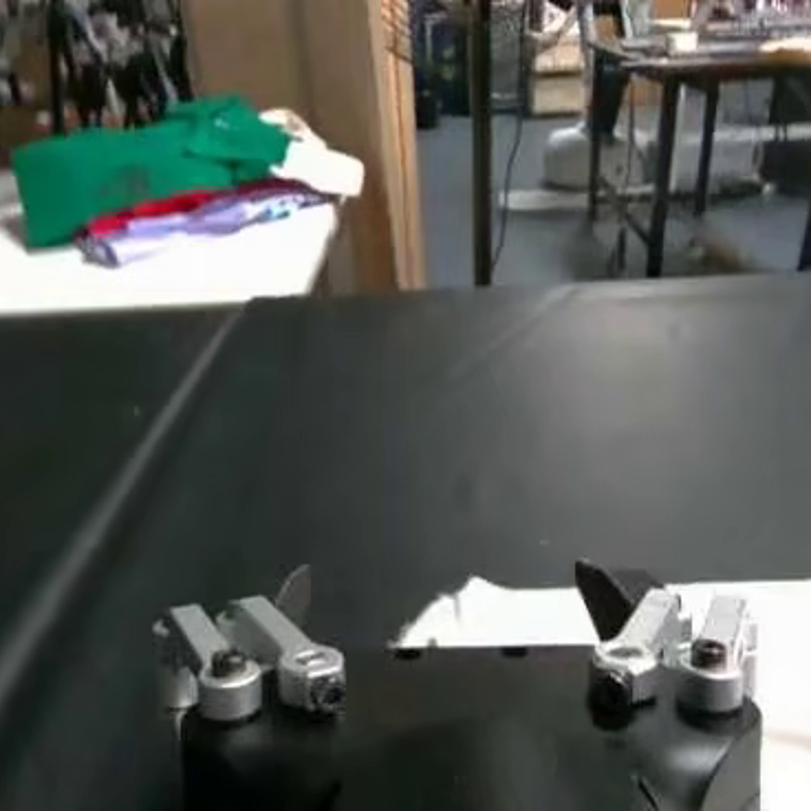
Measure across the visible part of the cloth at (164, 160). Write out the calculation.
Real size: about 28.1 cm
Opposite edges: (22, 199), (280, 130)
Size in the image = sqrt((280 - 22)^2 + (199 - 130)^2) = 267 px
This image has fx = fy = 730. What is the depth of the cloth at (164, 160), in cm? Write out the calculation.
Distance from the camera = focal length * real size / size in the image = 730 * 28.1 / 267 = 76.8 cm
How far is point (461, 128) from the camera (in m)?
5.085
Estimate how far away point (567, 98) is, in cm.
547.0
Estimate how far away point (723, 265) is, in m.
2.697
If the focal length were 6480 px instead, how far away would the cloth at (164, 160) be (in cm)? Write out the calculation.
Distance from the camera = focal length * real size / size in the image = 6480 * 28.1 / 267 = 682.0 cm
